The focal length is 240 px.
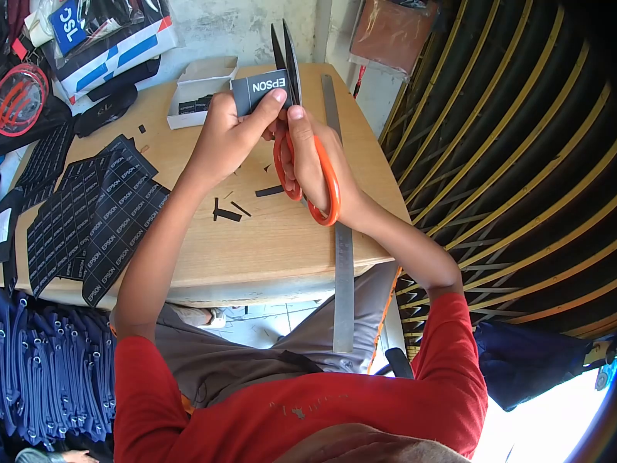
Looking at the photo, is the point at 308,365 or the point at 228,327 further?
the point at 228,327

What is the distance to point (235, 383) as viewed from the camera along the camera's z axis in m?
0.38

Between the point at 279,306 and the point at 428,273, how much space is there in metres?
0.81

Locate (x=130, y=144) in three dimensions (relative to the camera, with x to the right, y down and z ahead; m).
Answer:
(-0.378, -0.193, 0.381)

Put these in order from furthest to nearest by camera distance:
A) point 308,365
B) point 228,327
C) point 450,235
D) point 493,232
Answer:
point 228,327 > point 450,235 > point 493,232 > point 308,365

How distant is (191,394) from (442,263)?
0.52 meters

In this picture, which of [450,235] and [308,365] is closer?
[308,365]

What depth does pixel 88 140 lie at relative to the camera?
1.236ft

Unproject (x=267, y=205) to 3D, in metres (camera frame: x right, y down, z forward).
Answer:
(-0.062, -0.039, 0.354)

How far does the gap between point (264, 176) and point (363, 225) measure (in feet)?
0.65

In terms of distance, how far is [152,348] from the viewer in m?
0.22

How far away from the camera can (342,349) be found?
28.1 centimetres

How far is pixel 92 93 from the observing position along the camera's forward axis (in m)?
0.37

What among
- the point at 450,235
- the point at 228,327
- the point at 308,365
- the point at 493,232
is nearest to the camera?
the point at 308,365

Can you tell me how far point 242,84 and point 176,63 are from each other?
0.61 meters

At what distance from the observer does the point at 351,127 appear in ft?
1.45

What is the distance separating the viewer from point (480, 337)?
1.548 feet

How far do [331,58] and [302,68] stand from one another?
11.7cm

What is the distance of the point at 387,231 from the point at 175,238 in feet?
0.79

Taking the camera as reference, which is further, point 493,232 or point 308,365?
point 493,232

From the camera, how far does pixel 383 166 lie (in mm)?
414

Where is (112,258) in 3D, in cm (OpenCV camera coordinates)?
(-31.1, 4.5, 28.3)

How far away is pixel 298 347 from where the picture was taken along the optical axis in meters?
0.48
